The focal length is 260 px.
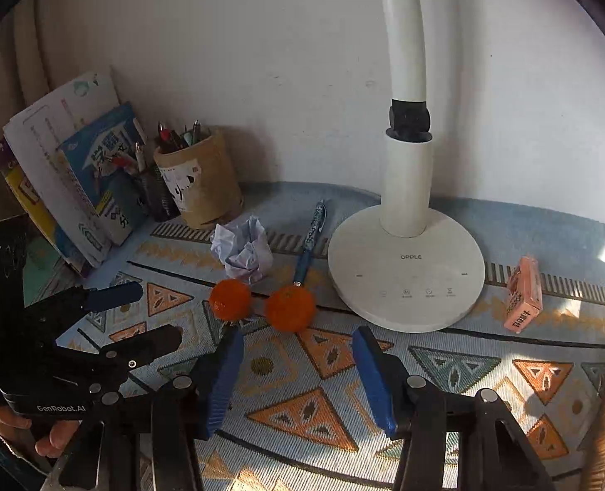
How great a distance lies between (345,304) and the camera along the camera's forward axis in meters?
0.219

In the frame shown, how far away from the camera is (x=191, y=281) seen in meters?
0.270

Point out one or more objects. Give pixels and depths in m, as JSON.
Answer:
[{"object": "lamp", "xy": [405, 271], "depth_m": 0.213}]

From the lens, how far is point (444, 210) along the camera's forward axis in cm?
27.1

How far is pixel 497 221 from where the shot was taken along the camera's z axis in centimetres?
24.2

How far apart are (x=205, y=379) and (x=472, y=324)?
0.682 ft

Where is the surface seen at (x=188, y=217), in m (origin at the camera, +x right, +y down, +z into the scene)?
(-0.154, -0.040, 0.323)

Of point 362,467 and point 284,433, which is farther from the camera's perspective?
point 284,433

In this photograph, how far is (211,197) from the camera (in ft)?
1.006

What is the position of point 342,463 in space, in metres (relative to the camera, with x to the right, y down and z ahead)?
(0.028, 0.143, 0.123)

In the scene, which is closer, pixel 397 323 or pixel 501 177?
pixel 397 323

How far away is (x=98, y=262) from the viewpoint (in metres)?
0.332

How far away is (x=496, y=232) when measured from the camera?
9.39 inches

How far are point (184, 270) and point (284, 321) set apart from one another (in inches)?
6.36

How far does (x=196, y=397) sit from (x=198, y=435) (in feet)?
0.042

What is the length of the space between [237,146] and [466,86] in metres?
0.300

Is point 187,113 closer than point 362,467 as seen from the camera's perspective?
No

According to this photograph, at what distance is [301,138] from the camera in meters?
0.300
